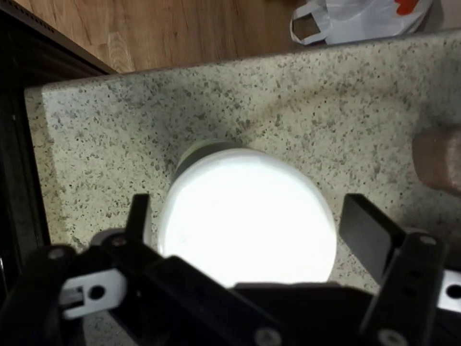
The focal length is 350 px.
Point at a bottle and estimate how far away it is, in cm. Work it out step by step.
Pixel: (450, 147)
Endpoints: (450, 125), (450, 192)
Span in pixels = 192 - 125 = 67 px
Physical span: about 6.2 cm
Depth = focal length * physical span / span in pixels = 350 * 6.2 / 67 = 32.4 cm
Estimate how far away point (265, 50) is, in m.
1.16
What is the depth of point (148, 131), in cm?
36.6
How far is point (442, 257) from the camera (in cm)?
10.6
